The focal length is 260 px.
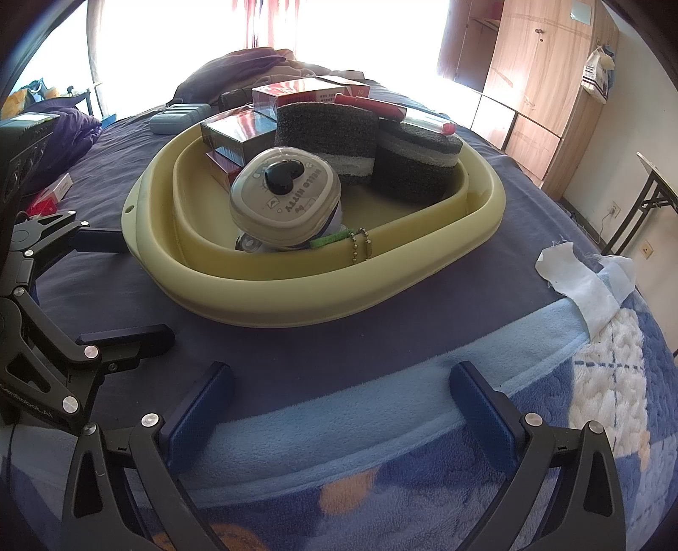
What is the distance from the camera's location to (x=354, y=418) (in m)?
0.12

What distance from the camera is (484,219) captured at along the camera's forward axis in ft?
0.46

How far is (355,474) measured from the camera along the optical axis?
10.6cm

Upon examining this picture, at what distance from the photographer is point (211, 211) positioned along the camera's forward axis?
0.19 metres

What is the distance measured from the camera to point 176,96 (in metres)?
0.32

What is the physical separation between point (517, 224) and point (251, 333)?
27.4 cm

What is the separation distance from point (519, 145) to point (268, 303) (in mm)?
1882

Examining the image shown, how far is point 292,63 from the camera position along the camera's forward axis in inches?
14.74

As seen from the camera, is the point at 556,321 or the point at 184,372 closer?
the point at 184,372

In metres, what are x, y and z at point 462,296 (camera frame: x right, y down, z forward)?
(0.084, 0.007, 0.180)

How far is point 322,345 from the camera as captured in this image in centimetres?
15.0

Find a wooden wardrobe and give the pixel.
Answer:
(546, 71)

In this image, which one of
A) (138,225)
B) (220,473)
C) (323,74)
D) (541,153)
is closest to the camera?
(220,473)

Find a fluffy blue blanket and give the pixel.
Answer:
[572, 403]

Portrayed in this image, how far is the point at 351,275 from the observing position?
11.0cm

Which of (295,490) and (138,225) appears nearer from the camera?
(295,490)

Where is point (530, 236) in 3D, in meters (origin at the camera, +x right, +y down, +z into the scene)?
(0.198, -0.054, 0.231)

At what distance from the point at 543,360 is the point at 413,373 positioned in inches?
4.22

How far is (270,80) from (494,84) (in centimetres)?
178.8
